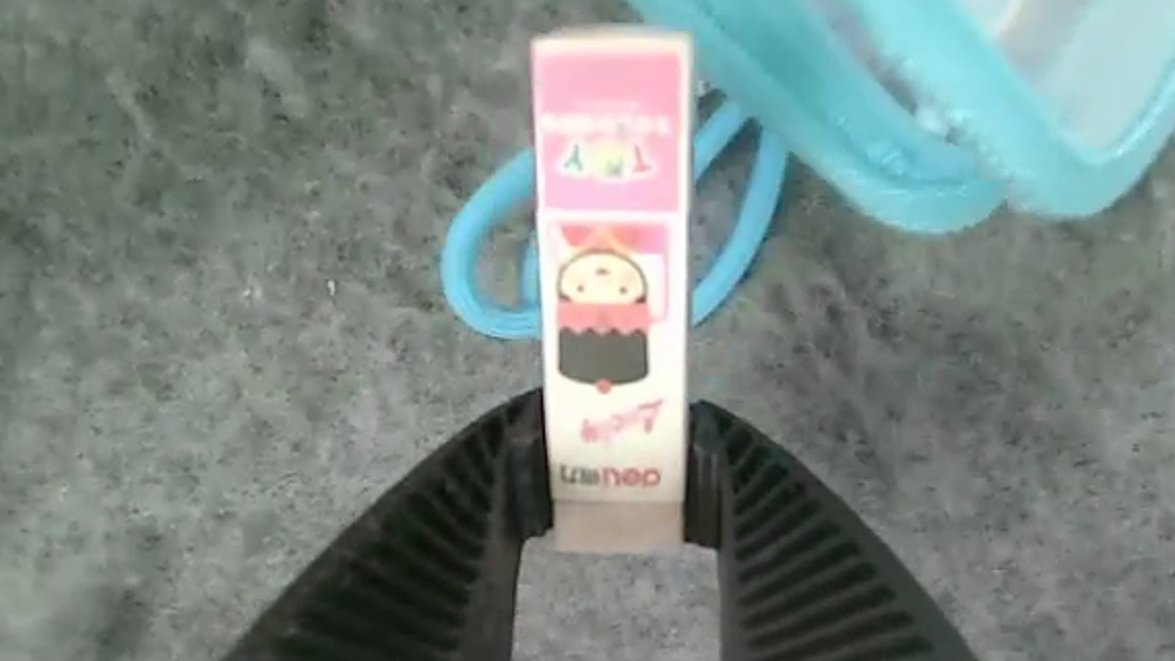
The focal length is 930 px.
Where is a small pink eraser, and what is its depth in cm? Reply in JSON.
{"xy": [612, 87], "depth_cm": 10.4}
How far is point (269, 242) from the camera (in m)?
0.178
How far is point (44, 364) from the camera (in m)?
0.179
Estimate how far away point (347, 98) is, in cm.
17.5
